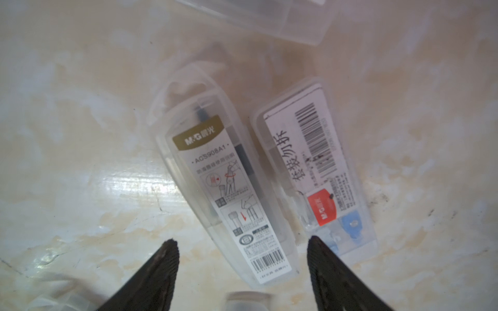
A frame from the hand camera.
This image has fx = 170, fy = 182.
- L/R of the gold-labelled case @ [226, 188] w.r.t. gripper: left
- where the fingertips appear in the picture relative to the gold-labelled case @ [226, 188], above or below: below
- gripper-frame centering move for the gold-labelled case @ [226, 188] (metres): left by 0.010 and up by 0.027
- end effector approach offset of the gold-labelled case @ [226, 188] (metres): 0.015
